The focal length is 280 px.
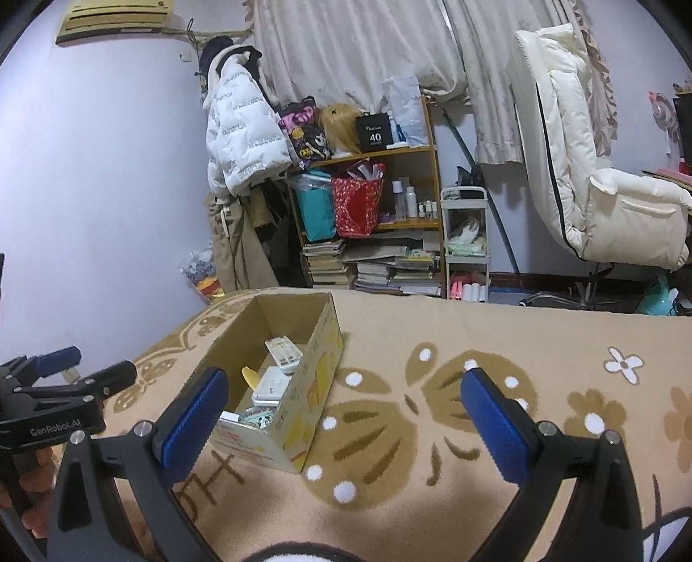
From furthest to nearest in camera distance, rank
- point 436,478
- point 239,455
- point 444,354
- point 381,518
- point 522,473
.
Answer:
point 444,354, point 239,455, point 436,478, point 381,518, point 522,473

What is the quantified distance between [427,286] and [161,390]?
113.0 cm

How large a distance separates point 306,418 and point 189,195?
4.900 ft

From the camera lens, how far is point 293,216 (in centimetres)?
142.8

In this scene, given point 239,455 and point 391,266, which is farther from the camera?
point 391,266

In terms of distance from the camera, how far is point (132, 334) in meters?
1.069

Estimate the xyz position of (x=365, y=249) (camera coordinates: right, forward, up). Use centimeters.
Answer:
(9.6, 132.3, 15.1)

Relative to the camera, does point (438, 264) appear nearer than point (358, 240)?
Yes

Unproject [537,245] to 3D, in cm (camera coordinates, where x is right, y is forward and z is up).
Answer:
(98.6, 116.4, 19.0)

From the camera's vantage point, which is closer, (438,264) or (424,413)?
(424,413)

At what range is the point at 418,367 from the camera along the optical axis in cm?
40.1

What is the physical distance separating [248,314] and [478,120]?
119.5cm

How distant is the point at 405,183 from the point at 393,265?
0.389 metres

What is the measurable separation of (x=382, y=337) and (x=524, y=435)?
16.90 inches

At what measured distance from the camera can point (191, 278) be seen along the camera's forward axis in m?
1.289

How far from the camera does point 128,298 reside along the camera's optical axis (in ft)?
3.477

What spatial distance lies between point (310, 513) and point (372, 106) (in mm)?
1378

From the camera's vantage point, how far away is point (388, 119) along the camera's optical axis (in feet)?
3.297

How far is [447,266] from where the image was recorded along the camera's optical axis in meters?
1.125

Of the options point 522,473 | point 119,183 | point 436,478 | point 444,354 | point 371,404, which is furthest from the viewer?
point 119,183

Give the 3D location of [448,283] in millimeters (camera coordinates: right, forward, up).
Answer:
(448, 1156, -10)

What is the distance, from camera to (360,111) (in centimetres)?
110.0

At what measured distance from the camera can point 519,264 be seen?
1249 mm
